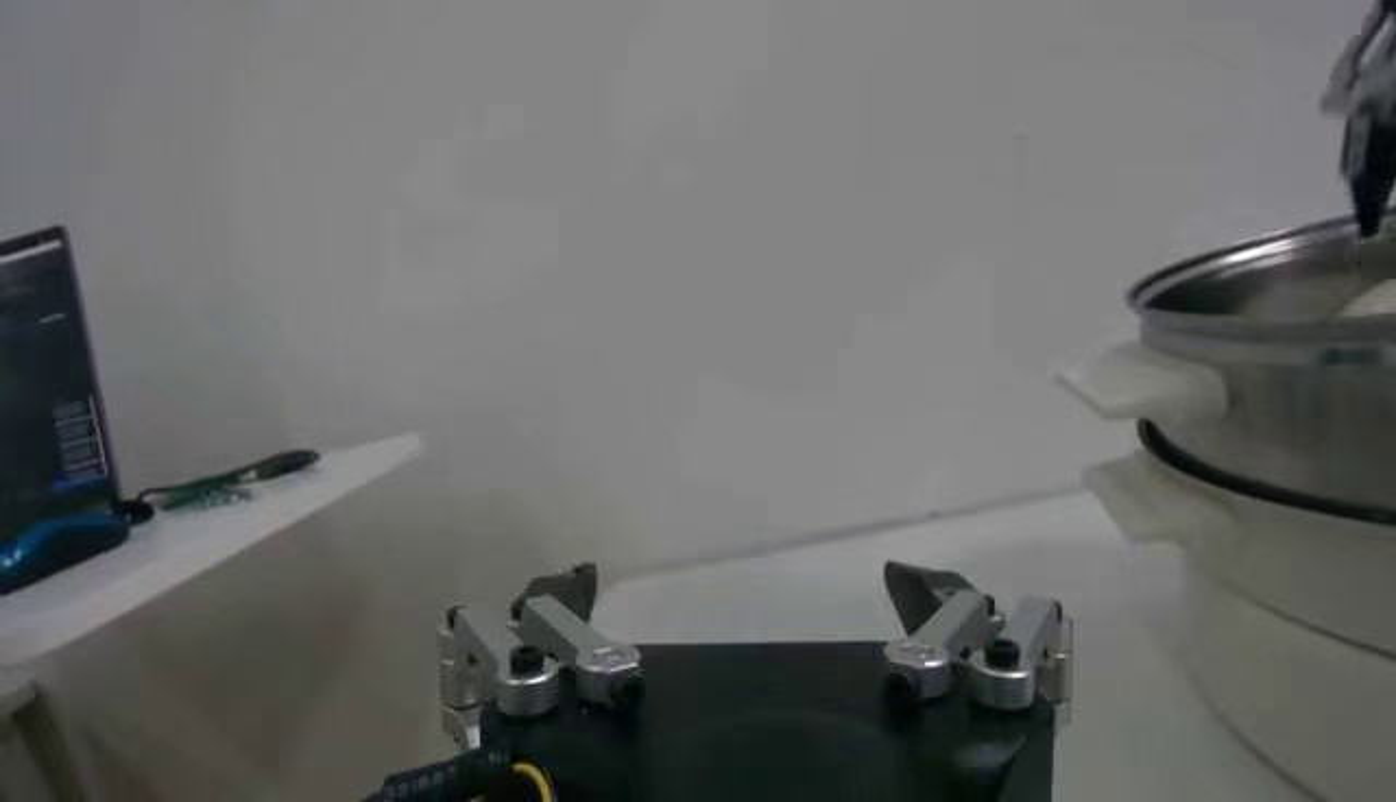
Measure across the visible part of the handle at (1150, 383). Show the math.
True size ≈ 7.8 cm
Opposite edges: (1058, 376), (1224, 389)
Apparent size = √((1224 − 1058)² + (389 − 376)²) = 167 px
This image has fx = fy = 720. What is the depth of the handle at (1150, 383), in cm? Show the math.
Distance from the camera = focal length × true size ÷ apparent size = 720 × 7.8 ÷ 167 = 33.6 cm
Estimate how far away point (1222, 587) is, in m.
0.32
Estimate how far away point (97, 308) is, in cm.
77.9
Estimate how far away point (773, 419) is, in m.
0.70
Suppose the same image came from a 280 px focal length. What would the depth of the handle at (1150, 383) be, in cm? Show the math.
Distance from the camera = focal length × true size ÷ apparent size = 280 × 7.8 ÷ 167 = 13.1 cm
